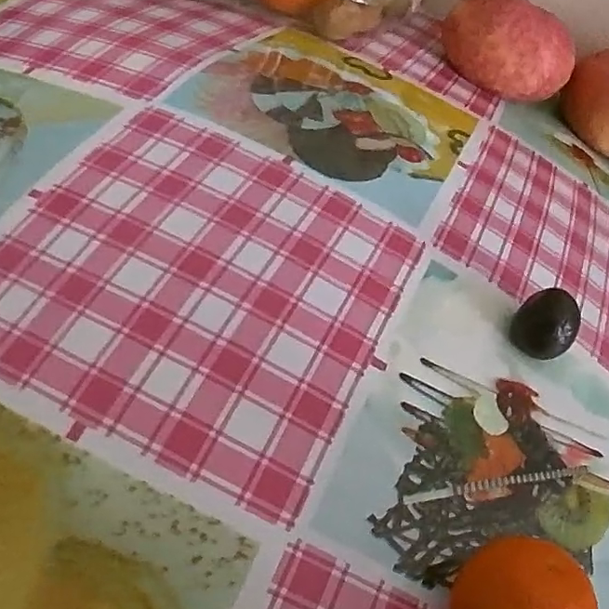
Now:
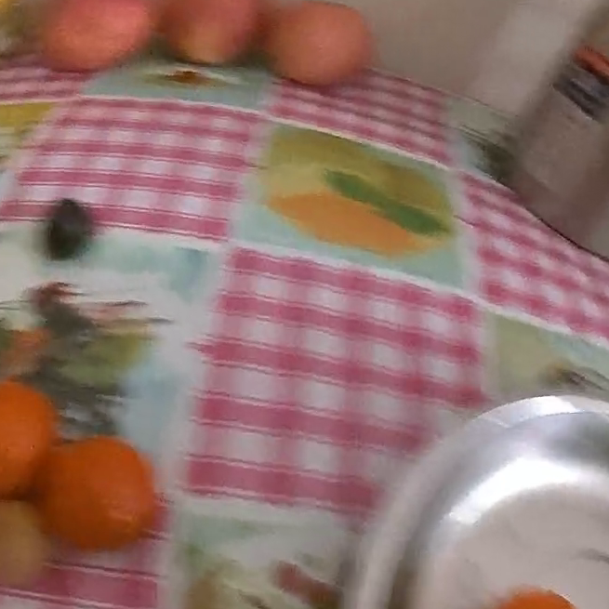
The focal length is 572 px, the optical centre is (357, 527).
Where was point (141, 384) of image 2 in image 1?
[603, 561]
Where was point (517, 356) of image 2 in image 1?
out of view
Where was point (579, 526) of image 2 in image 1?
out of view
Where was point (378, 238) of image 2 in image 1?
out of view
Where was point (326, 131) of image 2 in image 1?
out of view
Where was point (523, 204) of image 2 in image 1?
out of view
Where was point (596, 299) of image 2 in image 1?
out of view
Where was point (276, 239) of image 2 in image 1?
out of view
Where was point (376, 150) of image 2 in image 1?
out of view
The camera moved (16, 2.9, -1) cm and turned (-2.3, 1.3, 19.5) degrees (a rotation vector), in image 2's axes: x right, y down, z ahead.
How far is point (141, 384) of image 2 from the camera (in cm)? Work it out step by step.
In image 1: (603, 561)
Lens distortion: too large to triangulate
Depth ≈ 19.8 cm
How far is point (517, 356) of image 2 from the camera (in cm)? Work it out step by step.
In image 1: out of view, so can't triangulate
Depth ≈ 25.9 cm
